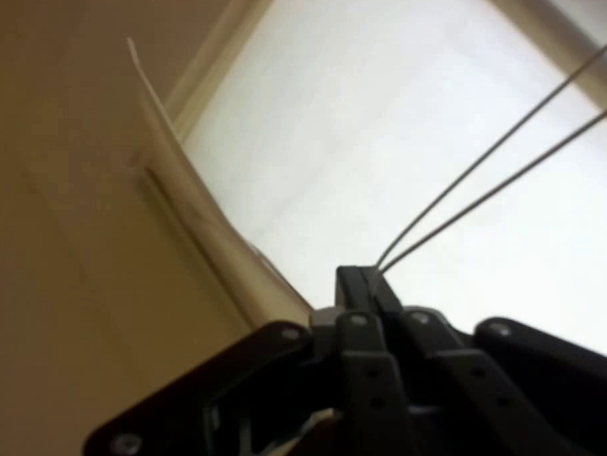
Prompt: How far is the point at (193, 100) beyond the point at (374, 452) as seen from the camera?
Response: roughly 35.6 cm

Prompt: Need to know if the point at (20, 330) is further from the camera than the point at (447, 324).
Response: yep

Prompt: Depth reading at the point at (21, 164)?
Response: roughly 59.0 cm

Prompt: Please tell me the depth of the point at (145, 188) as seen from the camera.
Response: roughly 48.7 cm

